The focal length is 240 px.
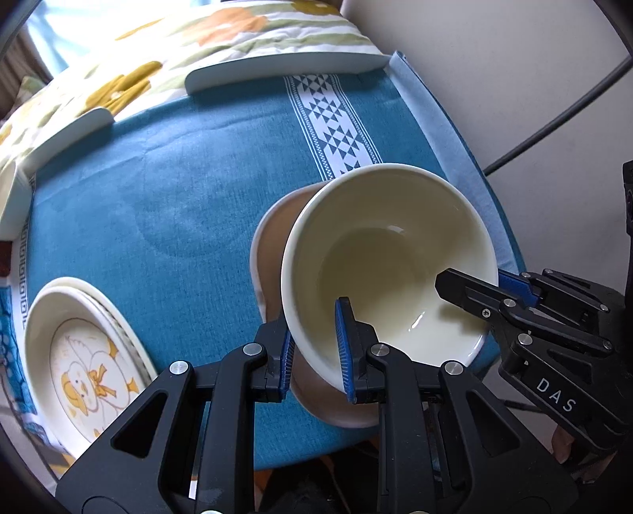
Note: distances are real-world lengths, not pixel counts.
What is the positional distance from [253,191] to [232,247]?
5.1 cm

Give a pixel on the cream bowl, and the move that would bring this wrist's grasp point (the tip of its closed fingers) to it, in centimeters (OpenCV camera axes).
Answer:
(379, 261), offset (3.8, -2.4, 1.2)

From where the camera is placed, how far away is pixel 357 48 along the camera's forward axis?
0.553 meters

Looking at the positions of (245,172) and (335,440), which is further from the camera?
(245,172)

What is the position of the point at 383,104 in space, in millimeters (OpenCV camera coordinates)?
(81, -168, 256)

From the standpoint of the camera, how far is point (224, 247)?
18.3 centimetres

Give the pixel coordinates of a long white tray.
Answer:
(285,67)

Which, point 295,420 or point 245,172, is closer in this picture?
point 295,420

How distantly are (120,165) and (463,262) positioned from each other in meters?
0.311

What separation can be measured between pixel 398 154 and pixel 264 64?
18.2cm

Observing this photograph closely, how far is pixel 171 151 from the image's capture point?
0.646ft

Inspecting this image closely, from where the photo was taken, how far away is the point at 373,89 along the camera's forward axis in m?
0.262

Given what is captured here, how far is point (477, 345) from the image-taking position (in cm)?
9.9

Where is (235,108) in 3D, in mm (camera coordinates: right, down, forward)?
(-86, -143, 221)

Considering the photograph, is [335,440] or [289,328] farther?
[335,440]

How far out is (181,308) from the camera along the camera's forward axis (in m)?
0.163

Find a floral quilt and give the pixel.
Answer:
(190, 32)

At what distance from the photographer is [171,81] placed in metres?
0.421

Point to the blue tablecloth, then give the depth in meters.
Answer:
[177, 190], 0.189 meters

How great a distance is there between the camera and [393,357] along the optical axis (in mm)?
71

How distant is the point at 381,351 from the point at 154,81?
2.416 ft
